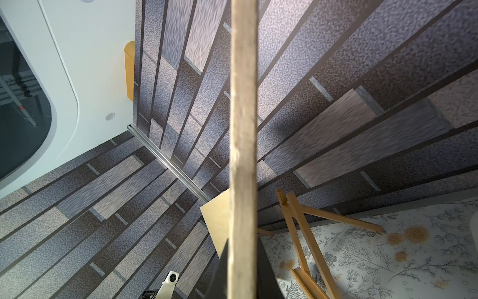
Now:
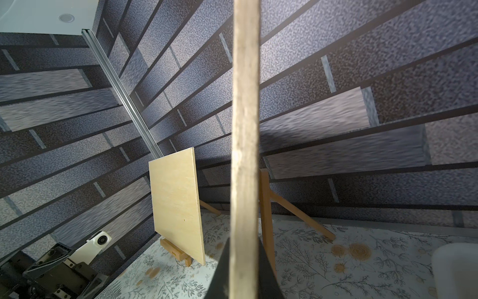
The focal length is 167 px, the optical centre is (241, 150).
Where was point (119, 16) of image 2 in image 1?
[149, 107]
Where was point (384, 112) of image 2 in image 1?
[384, 100]
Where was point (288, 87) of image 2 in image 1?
[291, 110]
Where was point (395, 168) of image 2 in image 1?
[420, 143]
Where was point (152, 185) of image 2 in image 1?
[208, 226]
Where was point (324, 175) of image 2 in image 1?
[355, 170]
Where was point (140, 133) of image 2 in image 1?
[186, 185]
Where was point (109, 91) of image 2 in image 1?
[156, 162]
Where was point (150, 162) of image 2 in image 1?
[201, 207]
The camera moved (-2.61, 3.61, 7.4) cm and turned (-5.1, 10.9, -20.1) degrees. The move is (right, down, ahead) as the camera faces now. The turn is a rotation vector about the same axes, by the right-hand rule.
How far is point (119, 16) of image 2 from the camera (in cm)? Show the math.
Match in image 1: (149, 107)
Lens distortion: small, but non-square pixels can throw off triangulation
Depth ≈ 61.4 cm
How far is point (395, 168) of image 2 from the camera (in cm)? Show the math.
Match in image 1: (420, 143)
Lens distortion: small
With the camera's turn undone = (420, 143) rotated by (5.1, -10.9, 20.1) degrees = (358, 178)
Shift in x = 358 − 395 = -37 px
Pixels from centre = 358 − 241 = 117 px
Depth = (focal length × move right − pixels from centre × move ahead) / shift = (167 × (-2.61) − 117 × 7.4) / (-37) = (-435.87 − 865.8) / (-37) = -1301.67 / (-37) = 35.2 cm
